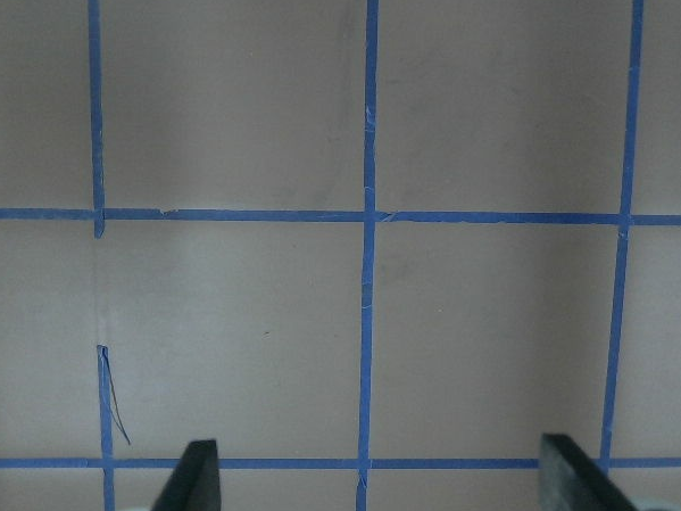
Distance of the point at (32, 459) from the lens (inches)?
approx. 20 in
How far away does the point at (536, 294) sit from the point where this was shot (inches)?
approx. 20 in
Depth estimate for the point at (200, 120), please. I need it in inches.
approx. 19 in
I'd like the distance from the camera to the point at (245, 263). I need it in inches.
approx. 19 in
